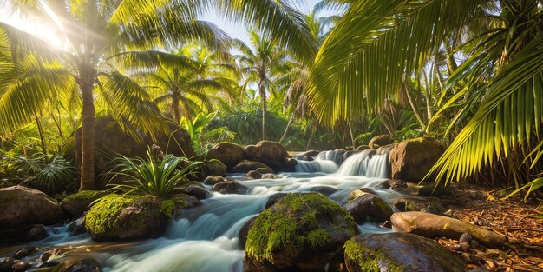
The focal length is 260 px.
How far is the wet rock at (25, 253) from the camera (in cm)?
386.5
